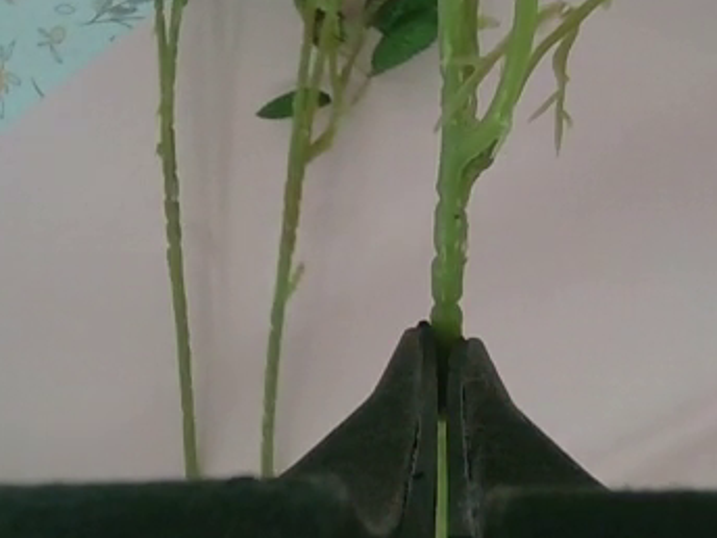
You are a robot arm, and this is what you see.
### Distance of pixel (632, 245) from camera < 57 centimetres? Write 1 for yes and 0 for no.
1

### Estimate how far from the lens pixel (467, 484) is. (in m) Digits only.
0.081

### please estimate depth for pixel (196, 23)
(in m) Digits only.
0.360

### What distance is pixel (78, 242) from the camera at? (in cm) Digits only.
37.7

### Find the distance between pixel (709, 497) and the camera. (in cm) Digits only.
3.3

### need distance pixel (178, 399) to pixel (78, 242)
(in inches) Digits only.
3.4

